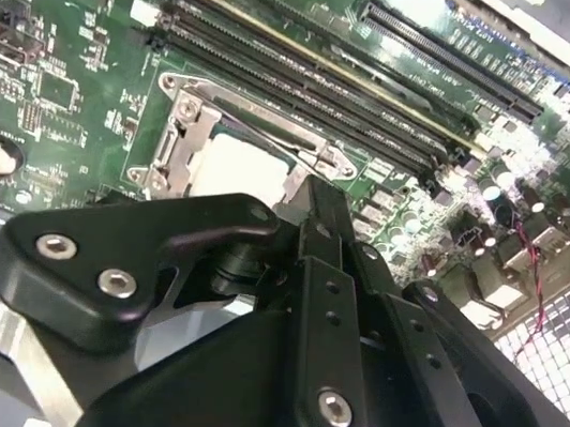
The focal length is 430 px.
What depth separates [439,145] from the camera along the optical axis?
0.661 ft

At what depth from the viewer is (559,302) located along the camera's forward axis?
207 millimetres

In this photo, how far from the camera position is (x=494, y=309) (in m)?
0.231

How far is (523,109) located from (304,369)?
0.166m

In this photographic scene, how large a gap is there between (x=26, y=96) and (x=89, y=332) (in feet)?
0.591

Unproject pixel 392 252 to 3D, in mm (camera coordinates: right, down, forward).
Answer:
(63, 23, 247)

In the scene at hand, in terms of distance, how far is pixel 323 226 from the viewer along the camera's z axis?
0.123 m

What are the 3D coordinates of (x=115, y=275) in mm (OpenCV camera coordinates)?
(-29, 11, 72)

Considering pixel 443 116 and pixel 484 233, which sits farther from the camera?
pixel 484 233

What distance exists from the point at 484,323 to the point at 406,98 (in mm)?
137

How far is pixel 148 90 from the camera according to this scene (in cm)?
19.7

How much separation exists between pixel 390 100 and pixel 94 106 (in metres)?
0.138

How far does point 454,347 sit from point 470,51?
0.131m

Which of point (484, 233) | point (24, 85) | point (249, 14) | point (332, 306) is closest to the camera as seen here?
point (332, 306)

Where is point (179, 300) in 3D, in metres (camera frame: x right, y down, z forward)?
(-0.025, 0.021, 0.101)

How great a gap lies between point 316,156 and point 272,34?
60 millimetres

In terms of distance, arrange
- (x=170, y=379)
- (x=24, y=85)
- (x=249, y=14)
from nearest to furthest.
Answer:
(x=170, y=379)
(x=249, y=14)
(x=24, y=85)

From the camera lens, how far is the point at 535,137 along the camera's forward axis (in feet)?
0.652

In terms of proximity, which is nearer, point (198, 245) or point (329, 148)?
point (198, 245)

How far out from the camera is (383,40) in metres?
0.177

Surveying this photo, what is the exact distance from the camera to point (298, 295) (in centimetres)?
8.8

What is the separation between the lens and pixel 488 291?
0.228 meters
